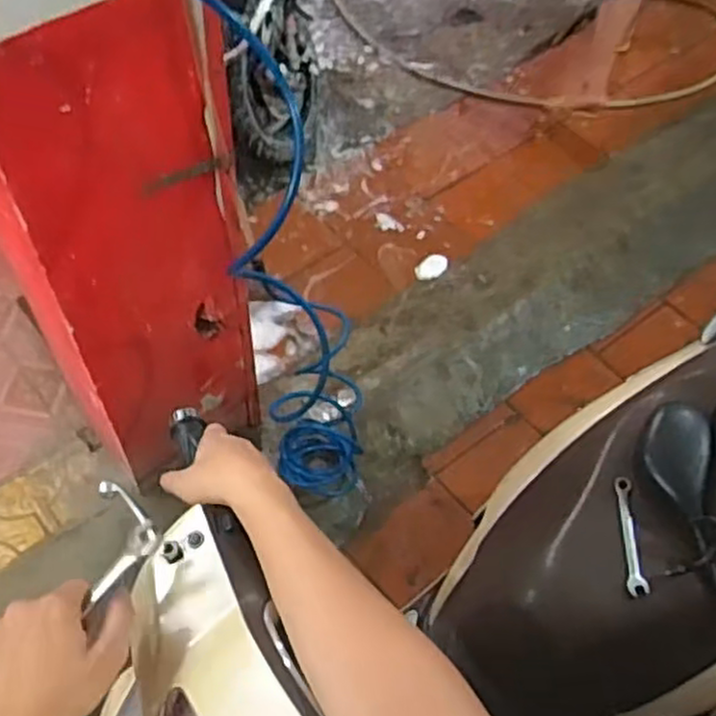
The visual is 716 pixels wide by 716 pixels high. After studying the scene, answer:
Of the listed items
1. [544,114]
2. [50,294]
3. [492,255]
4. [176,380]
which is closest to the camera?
[50,294]

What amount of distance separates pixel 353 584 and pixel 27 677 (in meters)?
0.23

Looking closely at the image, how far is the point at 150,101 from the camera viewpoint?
1046mm

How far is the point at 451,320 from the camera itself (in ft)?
6.35

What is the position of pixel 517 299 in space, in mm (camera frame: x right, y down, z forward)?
(426, -144, 2044)

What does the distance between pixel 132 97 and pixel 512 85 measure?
6.156 feet

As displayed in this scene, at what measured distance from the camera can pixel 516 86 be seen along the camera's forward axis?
2.63 metres

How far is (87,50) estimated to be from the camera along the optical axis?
3.134 feet

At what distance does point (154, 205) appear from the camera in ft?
3.79

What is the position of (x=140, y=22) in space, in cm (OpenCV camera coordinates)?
(-26.7, -39.8, 97.1)

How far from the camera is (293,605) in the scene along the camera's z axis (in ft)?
1.66

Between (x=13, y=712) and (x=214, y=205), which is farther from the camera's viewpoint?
(x=214, y=205)

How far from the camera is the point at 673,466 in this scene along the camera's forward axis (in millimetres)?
912

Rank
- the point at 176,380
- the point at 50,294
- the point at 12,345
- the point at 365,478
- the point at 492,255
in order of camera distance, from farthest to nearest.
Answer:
1. the point at 492,255
2. the point at 12,345
3. the point at 365,478
4. the point at 176,380
5. the point at 50,294

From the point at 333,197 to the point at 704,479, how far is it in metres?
1.72

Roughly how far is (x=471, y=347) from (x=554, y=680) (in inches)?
46.03

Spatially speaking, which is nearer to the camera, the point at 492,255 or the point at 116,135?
the point at 116,135

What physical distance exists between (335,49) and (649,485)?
7.415 feet

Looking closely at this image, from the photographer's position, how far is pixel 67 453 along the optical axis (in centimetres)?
174.8

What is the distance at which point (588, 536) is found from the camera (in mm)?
891

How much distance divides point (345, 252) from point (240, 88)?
1.737 ft

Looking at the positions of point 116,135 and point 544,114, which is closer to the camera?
point 116,135

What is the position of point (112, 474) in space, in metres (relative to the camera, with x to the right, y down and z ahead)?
(-0.592, 0.282, 1.719)
